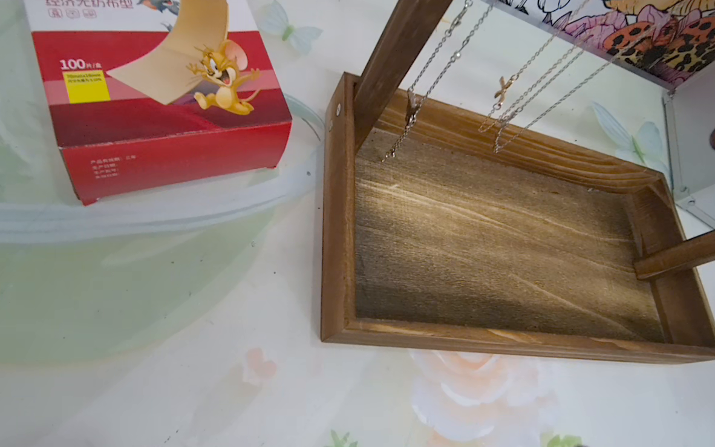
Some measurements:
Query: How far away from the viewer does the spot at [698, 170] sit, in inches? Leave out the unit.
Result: 15.8
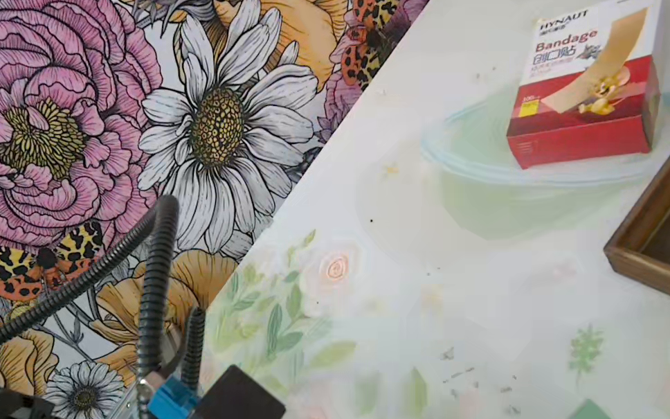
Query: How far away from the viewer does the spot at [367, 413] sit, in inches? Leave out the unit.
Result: 17.0
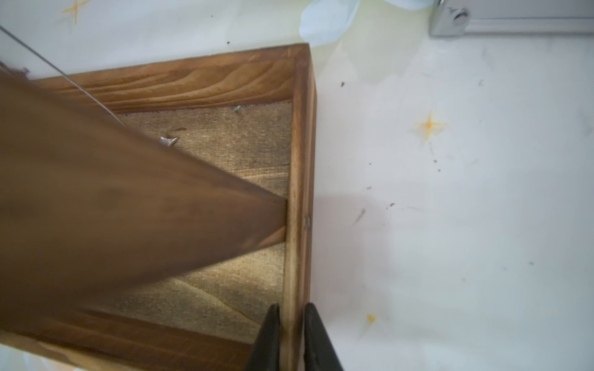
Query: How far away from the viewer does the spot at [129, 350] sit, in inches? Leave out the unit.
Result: 4.6
